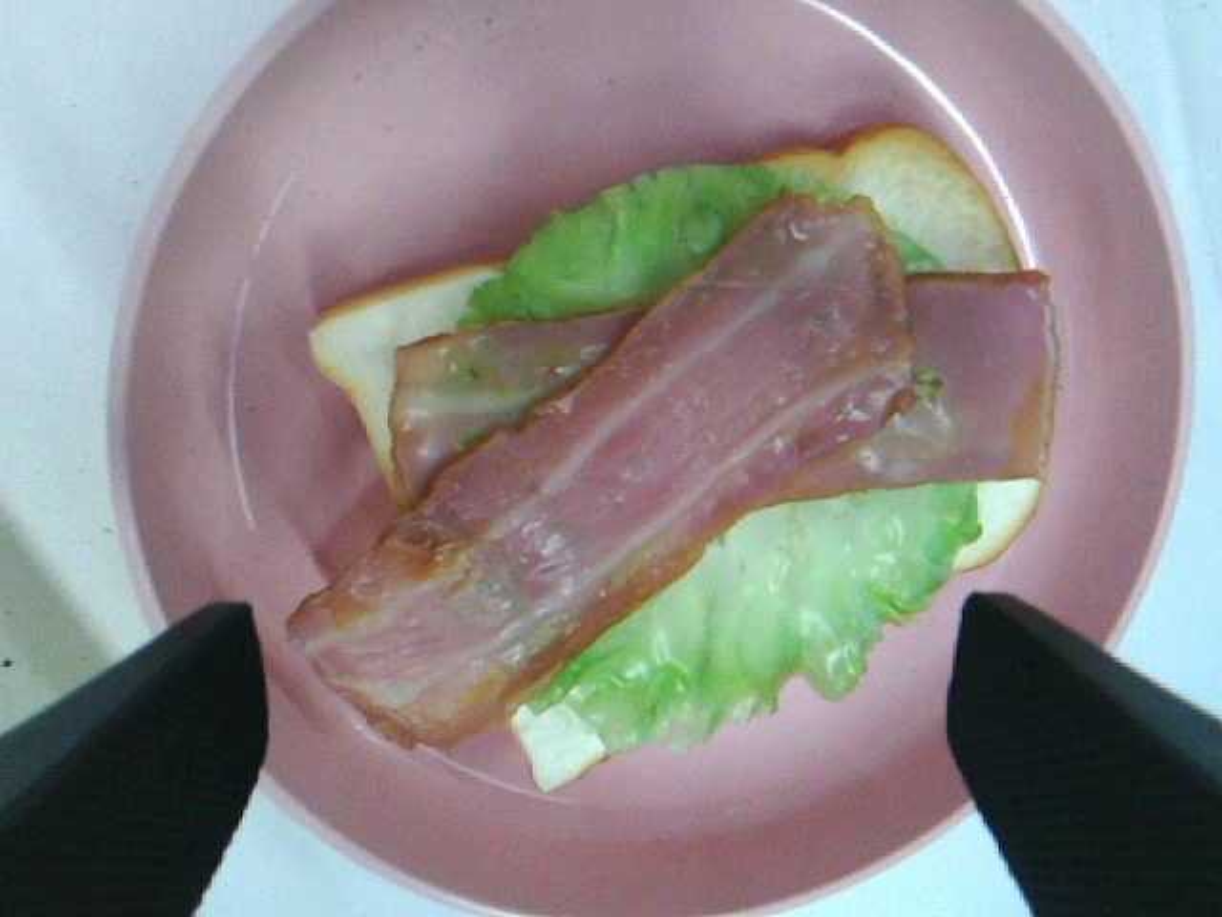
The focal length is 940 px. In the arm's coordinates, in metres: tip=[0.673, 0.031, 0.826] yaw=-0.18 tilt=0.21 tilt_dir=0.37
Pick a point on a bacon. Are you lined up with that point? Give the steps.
Bacon: pixel (770, 363)
Going straight down, the gripper lands at: (549, 512)
Offset right in the image ≈ 0.041 m
Offset up in the image ≈ 0.027 m
Image right, in the arm's axes = (cos(yaw), sin(yaw)) = (cos(-0.18), sin(-0.18)) = (0.984, -0.179)
Image up, in the arm's axes = (-sin(yaw), cos(yaw)) = (0.179, 0.984)
Move = offset right × image right + offset up × image up = 0.041 × (0.984, -0.179) + 0.027 × (0.179, 0.984) = (0.045, 0.019) m
Target = tip + move = (0.673, 0.031) + (0.045, 0.019) = (0.718, 0.050) m
Distance to move = √(0.045² + 0.019²) = 0.049 m
Lined up (within 0.02 m)? 0.049 ≥ 0.02, so no
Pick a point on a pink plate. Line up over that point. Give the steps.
Pink plate: pixel (388, 142)
Going straight down, the gripper lands at: (549, 512)
Offset right in the image ≈ -0.027 m
Offset up in the image ≈ 0.065 m
Image right, in the arm's axes = (cos(yaw), sin(yaw)) = (cos(-0.18), sin(-0.18)) = (0.984, -0.179)
Image up, in the arm's axes = (-sin(yaw), cos(yaw)) = (0.179, 0.984)
Move = offset right × image right + offset up × image up = -0.027 × (0.984, -0.179) + 0.065 × (0.179, 0.984) = (-0.015, 0.069) m
Target = tip + move = (0.673, 0.031) + (-0.015, 0.069) = (0.658, 0.100) m
Distance to move = √((-0.015)² + 0.069²) = 0.071 m
Lined up before moving (within 0.02 m)? 0.071 ≥ 0.02, so no
